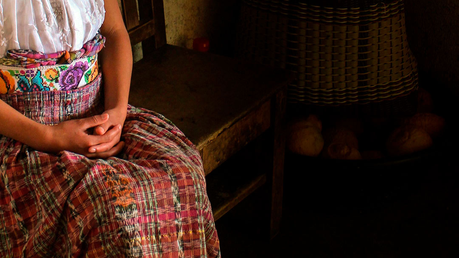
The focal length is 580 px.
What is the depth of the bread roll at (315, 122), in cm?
215.2
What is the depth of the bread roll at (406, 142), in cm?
206.6
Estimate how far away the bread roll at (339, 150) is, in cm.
202.9
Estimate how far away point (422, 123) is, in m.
2.17
